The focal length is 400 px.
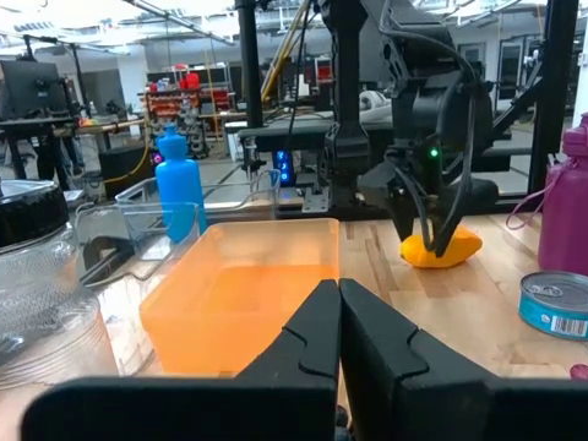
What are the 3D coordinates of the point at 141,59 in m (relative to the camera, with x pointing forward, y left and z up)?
(4.735, 1.806, 1.909)

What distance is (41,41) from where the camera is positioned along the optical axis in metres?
4.535

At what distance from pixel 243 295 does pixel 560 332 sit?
1.152 feet

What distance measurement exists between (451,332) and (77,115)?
4.602 meters

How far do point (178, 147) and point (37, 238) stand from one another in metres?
0.479

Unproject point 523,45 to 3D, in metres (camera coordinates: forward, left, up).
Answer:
(4.203, -2.477, 1.882)

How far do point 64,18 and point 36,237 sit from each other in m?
5.447

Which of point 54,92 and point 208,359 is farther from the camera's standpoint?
point 54,92

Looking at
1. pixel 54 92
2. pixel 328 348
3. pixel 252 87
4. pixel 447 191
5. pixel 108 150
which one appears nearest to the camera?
pixel 328 348

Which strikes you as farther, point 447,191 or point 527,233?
point 527,233

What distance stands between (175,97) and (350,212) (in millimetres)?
4511

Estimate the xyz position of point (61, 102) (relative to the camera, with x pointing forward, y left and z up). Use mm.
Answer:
(3775, 2191, 1116)

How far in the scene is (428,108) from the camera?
41.7cm

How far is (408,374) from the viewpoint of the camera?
0.059 m

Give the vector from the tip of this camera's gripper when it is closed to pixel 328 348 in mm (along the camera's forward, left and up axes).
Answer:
(-42, 7, -1)

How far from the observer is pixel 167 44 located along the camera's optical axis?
466.5 cm

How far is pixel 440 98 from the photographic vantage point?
398 millimetres

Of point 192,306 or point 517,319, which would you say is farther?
point 192,306

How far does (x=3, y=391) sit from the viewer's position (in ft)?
0.660

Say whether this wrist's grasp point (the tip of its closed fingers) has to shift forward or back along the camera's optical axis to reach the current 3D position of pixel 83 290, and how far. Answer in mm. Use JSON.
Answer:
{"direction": "forward", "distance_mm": 129}

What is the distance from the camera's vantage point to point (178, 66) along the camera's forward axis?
15.239 ft

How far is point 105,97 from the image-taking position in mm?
4763

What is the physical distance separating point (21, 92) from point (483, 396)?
14.220ft

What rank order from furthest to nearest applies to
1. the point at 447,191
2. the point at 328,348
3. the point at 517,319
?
the point at 447,191
the point at 517,319
the point at 328,348

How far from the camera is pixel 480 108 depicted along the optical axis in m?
0.388

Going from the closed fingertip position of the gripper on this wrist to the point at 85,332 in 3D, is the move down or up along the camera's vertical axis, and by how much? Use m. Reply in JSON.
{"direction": "down", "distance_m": 0.044}

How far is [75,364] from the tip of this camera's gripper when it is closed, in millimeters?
184
